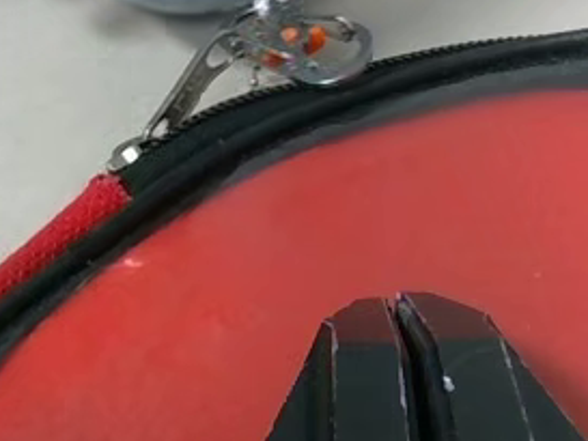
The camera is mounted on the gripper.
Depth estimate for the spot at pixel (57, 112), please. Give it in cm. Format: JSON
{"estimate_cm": 15.4}
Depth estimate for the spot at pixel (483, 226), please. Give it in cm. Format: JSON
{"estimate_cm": 11.3}
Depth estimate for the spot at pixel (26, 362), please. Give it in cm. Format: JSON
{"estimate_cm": 10.8}
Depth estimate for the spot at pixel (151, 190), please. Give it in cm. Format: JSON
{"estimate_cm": 11.8}
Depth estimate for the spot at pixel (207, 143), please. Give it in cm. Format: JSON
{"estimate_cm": 12.1}
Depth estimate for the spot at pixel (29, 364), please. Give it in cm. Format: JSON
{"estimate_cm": 10.8}
